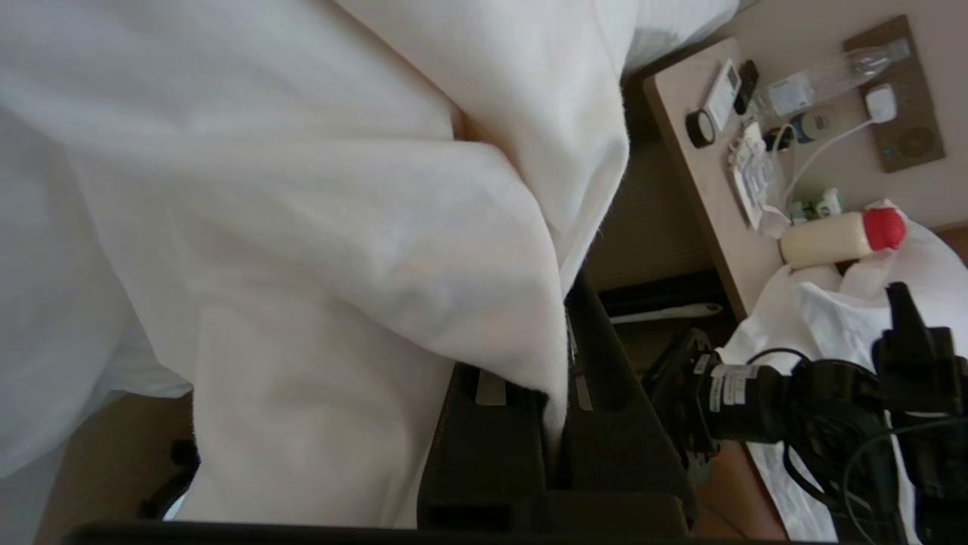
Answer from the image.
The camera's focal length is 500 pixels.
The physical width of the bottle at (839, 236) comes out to 7.8 centimeters.
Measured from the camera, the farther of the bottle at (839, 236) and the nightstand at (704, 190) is the bottle.
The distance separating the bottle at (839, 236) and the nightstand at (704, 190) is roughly 29.9 centimeters.
